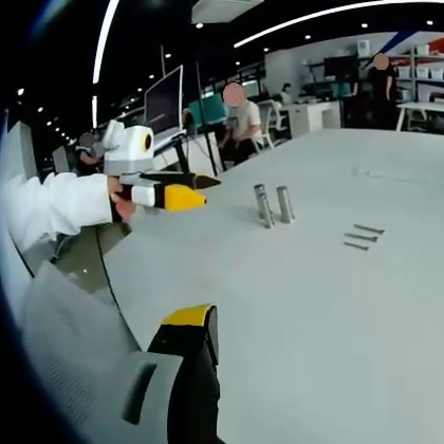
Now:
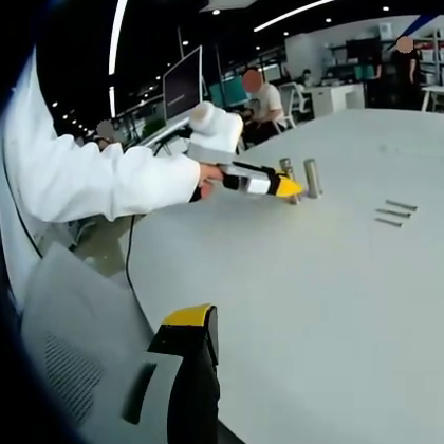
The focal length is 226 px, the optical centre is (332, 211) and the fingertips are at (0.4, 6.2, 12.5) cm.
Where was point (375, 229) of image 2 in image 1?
[345, 252]
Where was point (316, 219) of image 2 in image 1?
[289, 242]
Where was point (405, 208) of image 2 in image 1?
[372, 232]
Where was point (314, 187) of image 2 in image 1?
[287, 213]
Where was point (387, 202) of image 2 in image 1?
[355, 226]
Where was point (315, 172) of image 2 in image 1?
[287, 199]
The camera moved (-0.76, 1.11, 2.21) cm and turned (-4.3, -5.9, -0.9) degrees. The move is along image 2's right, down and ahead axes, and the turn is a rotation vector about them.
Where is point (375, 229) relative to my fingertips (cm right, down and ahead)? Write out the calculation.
In image 1: (345, 252)
Lens distortion: small
With the camera's turn undone = (345, 252) rotated by (4.3, 5.9, 0.9) degrees = (368, 235)
Parallax in x = 368 - 375 = -7 px, too small to triangulate
Estimated depth ~ 29.5 cm
Right of the camera = (x - centre x) * depth / focal length = (375 - 332) * 29.5 / 226 = 5.6 cm
Down from the camera = (y - centre y) * depth / focal length = (229 - 211) * 29.5 / 226 = 2.3 cm
From the fingertips = (right, down, depth) - fingertips = (5.6, 2.3, 29.5) - (0.4, 6.2, 12.5) = (5.2, -3.9, 17.0) cm
If I closed now, would that point be between the fingertips? no
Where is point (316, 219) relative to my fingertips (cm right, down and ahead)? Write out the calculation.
In image 1: (289, 242)
Lens distortion: small
With the camera's turn undone = (289, 242) rotated by (4.3, 5.9, 0.9) degrees = (313, 224)
Parallax in y = 224 - 219 = 5 px, too small to triangulate
Estimated depth ~ 33.2 cm
Right of the camera = (x - centre x) * depth / focal length = (316 - 332) * 33.2 / 226 = -2.4 cm
Down from the camera = (y - centre y) * depth / focal length = (219 - 211) * 33.2 / 226 = 1.2 cm
From the fingertips = (right, down, depth) - fingertips = (-2.4, 1.2, 33.2) - (0.4, 6.2, 12.5) = (-2.8, -5.0, 20.7) cm
If I closed now, would that point be between the fingertips? no
